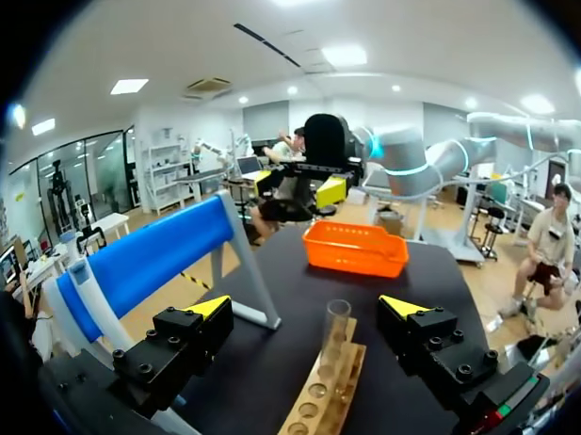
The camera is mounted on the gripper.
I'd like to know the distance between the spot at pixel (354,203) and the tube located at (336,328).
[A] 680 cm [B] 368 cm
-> B
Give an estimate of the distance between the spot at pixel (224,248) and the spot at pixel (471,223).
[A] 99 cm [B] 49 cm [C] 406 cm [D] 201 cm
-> C
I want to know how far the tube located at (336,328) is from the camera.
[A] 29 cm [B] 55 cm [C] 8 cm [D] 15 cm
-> D
